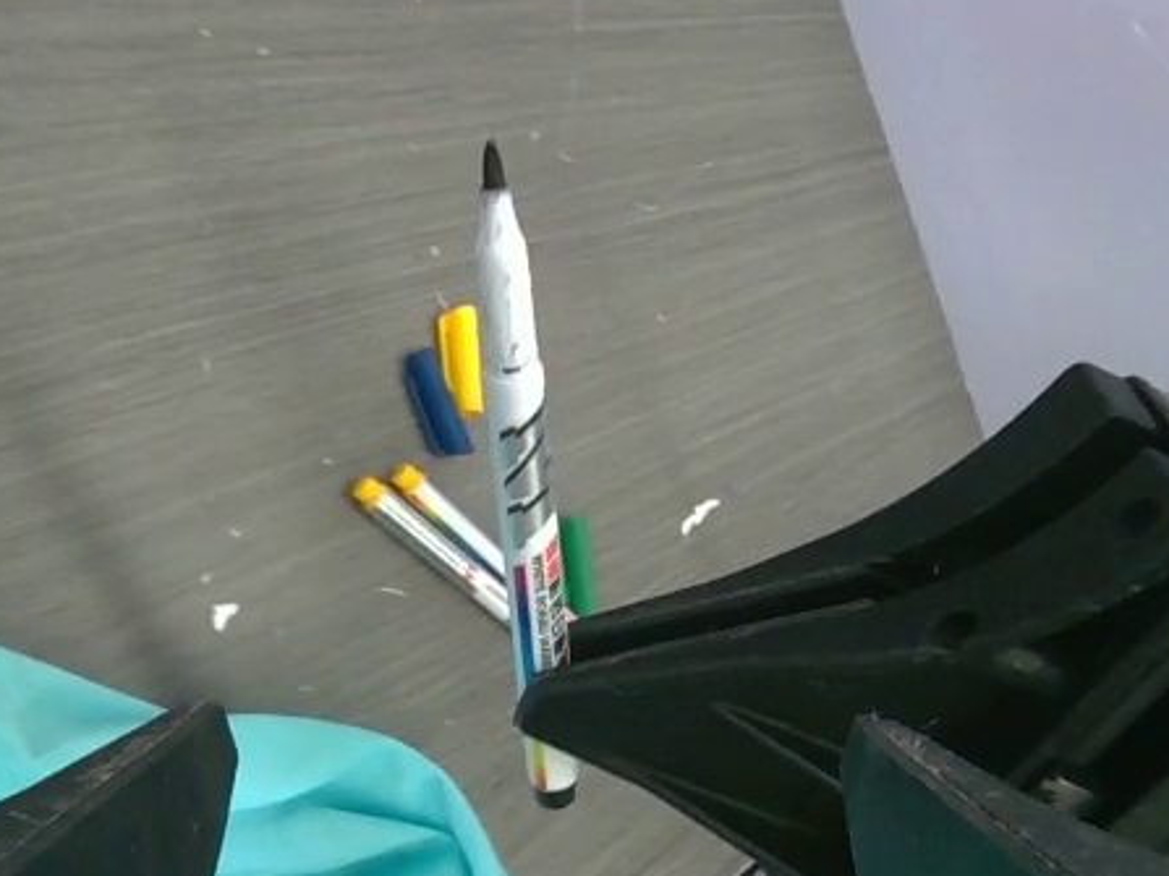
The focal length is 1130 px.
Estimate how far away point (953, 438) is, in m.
0.68
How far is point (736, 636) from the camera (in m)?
0.21
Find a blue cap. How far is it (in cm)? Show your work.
Location: (445, 432)
Edge pixels: (414, 351), (453, 454)
Size in pixels = sqrt((453 - 414)**2 + (454 - 351)**2) = 110 px
Actual size ~ 4.0 cm
Distance = focal length * actual size / size in pixels = 1130 * 4.0 / 110 = 41.1 cm
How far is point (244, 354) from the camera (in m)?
0.38
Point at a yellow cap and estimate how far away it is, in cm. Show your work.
Location: (445, 333)
Edge pixels: (456, 308), (463, 414)
Size in pixels = sqrt((463 - 456)**2 + (414 - 308)**2) = 106 px
Actual size ~ 4.2 cm
Distance = focal length * actual size / size in pixels = 1130 * 4.2 / 106 = 44.8 cm
